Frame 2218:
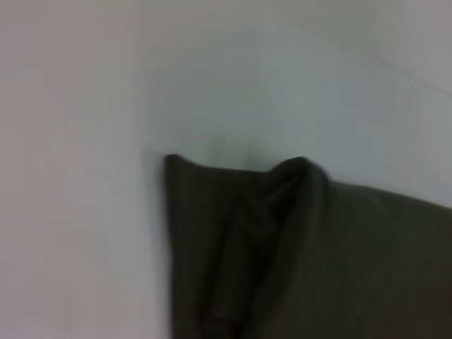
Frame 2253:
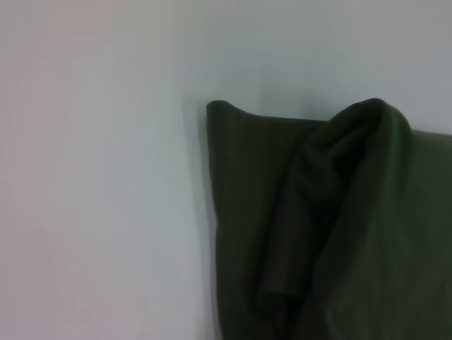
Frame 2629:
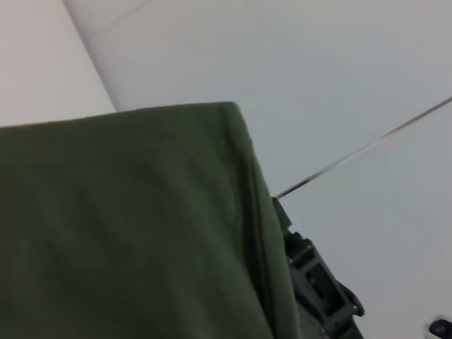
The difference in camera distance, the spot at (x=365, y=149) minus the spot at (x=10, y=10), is 11.6 centimeters.
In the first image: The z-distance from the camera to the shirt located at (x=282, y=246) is 25.7 centimeters.
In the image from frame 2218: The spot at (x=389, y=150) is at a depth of 42.6 centimeters.
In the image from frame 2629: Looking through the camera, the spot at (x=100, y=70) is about 76.0 centimeters away.
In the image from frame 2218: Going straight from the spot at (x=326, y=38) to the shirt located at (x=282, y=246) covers 26.7 centimeters.
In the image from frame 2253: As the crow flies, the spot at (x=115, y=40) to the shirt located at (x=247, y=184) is 10.0 centimeters.
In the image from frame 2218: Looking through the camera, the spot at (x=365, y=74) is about 45.7 centimeters away.
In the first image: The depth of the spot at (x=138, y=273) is 23.8 centimeters.
